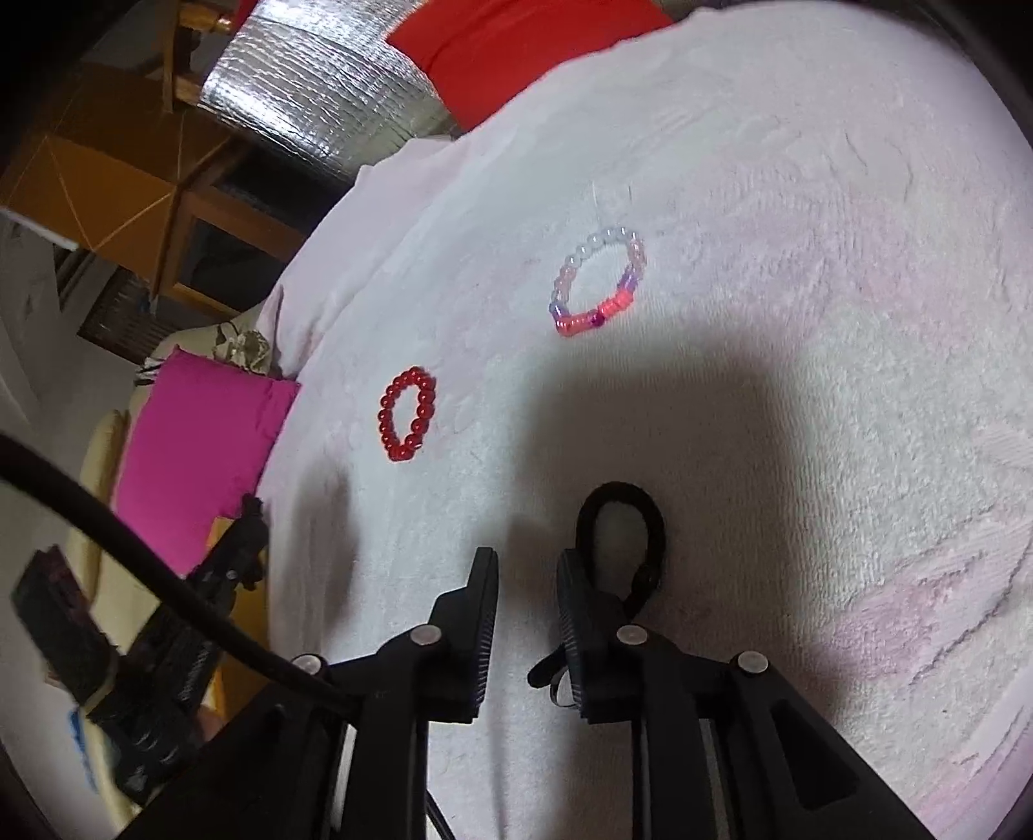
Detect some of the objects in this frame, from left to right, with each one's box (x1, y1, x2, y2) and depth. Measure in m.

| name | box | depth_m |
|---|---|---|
| red bead bracelet | [378, 366, 436, 461] | 0.234 |
| black hair tie | [527, 482, 666, 705] | 0.110 |
| pastel bead bracelet | [549, 226, 646, 337] | 0.162 |

